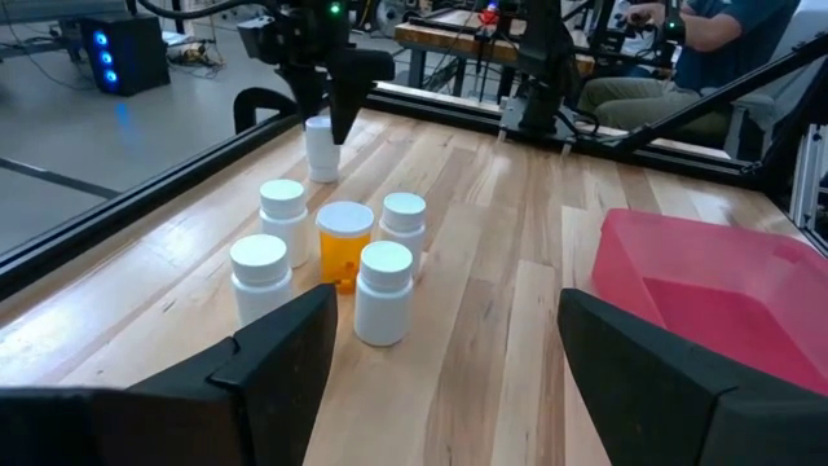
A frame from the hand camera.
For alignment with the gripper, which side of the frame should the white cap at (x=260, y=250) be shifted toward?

Right.

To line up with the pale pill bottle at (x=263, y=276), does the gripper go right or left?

Left.

